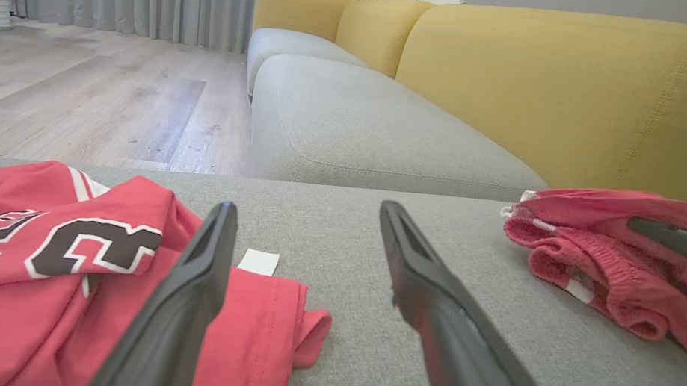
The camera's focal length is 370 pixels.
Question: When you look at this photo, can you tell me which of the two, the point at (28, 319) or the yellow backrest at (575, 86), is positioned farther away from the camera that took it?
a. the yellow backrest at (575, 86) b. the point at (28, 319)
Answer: a

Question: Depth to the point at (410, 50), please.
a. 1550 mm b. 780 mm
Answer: a

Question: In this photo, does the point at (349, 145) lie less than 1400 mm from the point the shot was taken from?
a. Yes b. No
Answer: a

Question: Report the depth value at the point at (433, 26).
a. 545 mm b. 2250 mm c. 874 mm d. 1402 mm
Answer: d

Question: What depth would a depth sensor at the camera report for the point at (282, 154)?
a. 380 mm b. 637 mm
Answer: b

